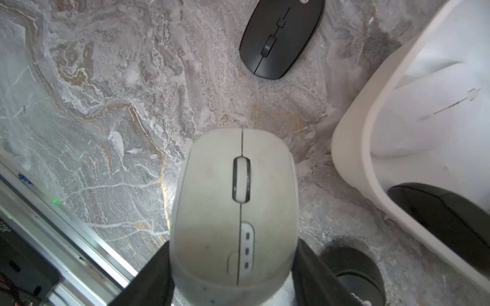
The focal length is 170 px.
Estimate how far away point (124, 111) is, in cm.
19.1
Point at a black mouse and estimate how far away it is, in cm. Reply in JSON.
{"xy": [284, 21], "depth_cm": 16.0}
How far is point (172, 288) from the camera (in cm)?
8.5
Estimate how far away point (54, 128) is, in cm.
19.4
